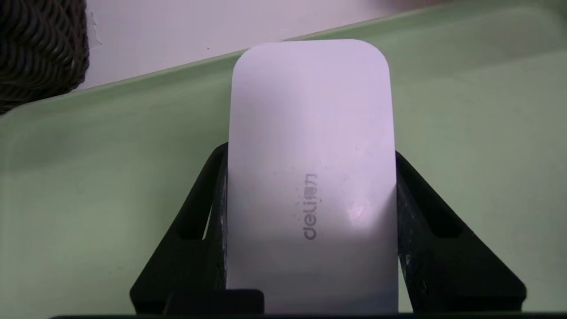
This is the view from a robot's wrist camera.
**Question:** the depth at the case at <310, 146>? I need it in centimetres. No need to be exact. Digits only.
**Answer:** 11

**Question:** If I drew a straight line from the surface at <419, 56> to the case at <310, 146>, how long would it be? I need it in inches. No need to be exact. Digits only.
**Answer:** 4

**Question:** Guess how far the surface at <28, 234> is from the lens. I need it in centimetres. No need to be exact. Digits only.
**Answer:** 18

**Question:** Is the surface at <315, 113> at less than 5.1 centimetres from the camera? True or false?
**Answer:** False.

